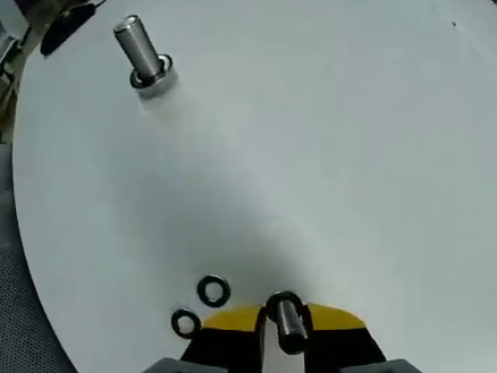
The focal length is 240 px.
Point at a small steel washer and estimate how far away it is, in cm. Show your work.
Position in the image: (210, 279)
Edges: (201, 278), (225, 302)
Apparent span = sqrt((225 - 201)^2 + (302 - 278)^2) = 34 px
True span: about 1.9 cm
Distance from the camera = focal length * true span / apparent span = 240 * 1.9 / 34 = 13.4 cm
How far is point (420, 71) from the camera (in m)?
0.170
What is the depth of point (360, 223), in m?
0.138
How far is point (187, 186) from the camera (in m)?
0.141
